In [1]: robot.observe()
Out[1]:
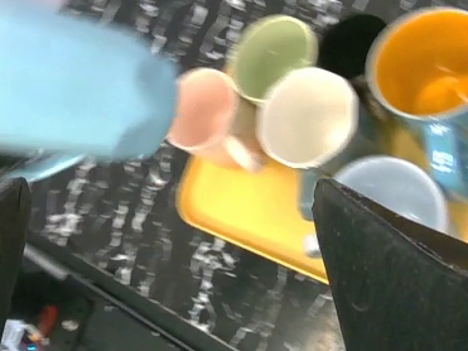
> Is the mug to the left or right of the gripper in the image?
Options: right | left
right
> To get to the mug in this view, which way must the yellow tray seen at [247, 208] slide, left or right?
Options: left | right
right
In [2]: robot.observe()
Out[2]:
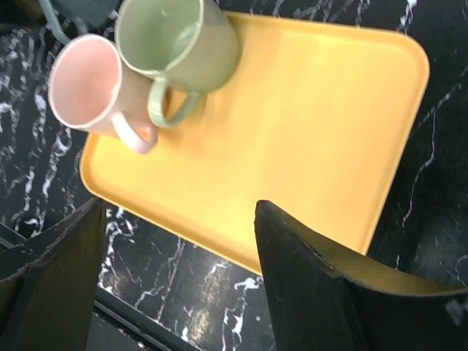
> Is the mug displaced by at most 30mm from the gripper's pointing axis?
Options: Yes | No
No
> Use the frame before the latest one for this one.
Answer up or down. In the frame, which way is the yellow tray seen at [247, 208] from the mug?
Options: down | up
down
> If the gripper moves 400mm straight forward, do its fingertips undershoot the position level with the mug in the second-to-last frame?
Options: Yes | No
No
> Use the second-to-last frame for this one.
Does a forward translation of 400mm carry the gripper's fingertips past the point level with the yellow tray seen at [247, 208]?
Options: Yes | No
Yes
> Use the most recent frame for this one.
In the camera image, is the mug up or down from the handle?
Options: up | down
up
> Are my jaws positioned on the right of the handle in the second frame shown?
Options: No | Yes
Yes
